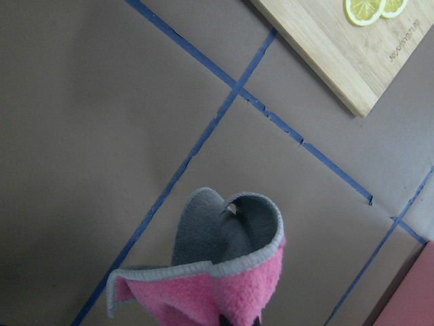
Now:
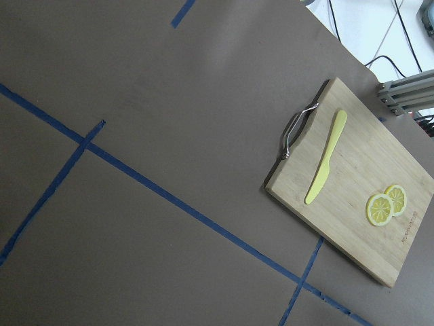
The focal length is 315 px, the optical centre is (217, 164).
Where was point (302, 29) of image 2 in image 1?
out of view
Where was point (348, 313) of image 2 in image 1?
[301, 141]
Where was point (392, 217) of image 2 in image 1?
[382, 18]
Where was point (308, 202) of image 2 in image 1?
out of view
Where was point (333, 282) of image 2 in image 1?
[285, 97]
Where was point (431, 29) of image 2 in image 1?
out of view
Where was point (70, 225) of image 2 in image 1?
out of view
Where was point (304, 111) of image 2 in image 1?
out of view
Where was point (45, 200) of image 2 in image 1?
out of view
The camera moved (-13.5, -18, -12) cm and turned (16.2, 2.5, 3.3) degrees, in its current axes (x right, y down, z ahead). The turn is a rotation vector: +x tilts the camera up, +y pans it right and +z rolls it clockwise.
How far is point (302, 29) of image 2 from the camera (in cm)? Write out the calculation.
Match in image 1: out of view, so can't triangulate
Estimated depth: about 53.7 cm
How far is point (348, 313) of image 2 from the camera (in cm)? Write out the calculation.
Match in image 1: (301, 141)
Lens distortion: small
Without the rotation = (301, 141) rotated by (-16.2, -2.5, -3.3) degrees = (289, 226)
Shift in y = 226 - 313 = -87 px
Pixels from centre = 226 - 164 = 62 px
Depth = (focal length * move down - pixels from centre * move ahead) / shift = (315 * (-18) - 62 * (-12)) / (-87) = (-5670 - (-744)) / (-87) = -4926 / (-87) = 56.6 cm
